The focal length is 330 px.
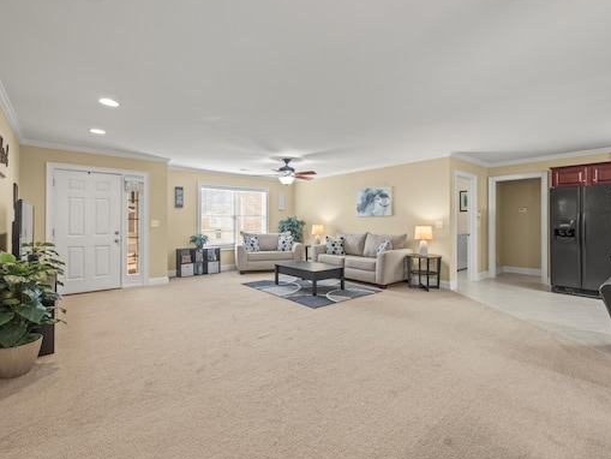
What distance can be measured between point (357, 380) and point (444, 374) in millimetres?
709

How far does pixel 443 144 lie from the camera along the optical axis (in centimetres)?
517

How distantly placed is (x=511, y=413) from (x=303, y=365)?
4.88 feet

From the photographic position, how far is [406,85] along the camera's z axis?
9.68ft

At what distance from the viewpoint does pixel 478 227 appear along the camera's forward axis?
6704 millimetres

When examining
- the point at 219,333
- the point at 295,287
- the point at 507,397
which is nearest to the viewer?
the point at 507,397

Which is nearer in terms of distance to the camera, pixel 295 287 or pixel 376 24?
pixel 376 24

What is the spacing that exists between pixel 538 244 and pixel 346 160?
4.63m

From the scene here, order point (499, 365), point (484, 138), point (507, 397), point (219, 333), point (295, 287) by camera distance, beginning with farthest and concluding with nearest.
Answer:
point (295, 287), point (484, 138), point (219, 333), point (499, 365), point (507, 397)

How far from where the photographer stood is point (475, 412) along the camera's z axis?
213 cm

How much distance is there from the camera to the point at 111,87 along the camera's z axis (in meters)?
3.04

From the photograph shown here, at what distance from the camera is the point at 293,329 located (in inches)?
146

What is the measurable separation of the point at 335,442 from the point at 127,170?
569cm

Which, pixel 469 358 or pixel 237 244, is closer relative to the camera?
pixel 469 358

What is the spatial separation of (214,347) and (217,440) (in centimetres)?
139

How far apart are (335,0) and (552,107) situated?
9.72ft

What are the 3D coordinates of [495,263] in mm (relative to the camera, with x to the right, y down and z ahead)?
(4126, 737, 7251)

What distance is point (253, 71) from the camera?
270 cm

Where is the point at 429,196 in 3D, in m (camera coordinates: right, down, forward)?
(2.30, -0.62, 6.18)

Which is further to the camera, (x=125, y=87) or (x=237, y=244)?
(x=237, y=244)

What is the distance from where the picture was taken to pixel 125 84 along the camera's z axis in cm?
298

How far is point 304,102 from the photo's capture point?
11.1ft

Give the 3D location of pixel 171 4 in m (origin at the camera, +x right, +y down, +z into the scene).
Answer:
(-0.76, -1.28, 1.86)
